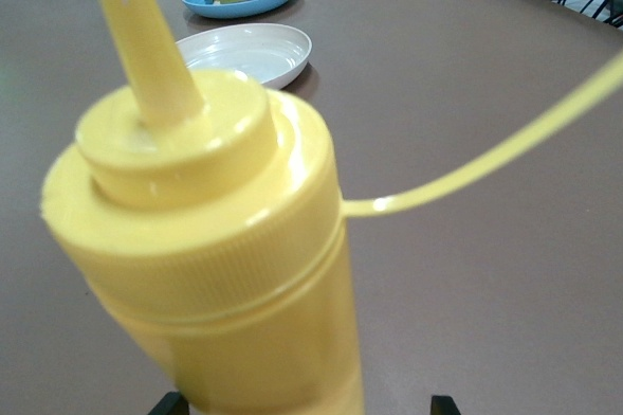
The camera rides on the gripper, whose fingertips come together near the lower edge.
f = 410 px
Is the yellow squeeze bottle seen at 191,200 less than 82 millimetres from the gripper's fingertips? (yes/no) no
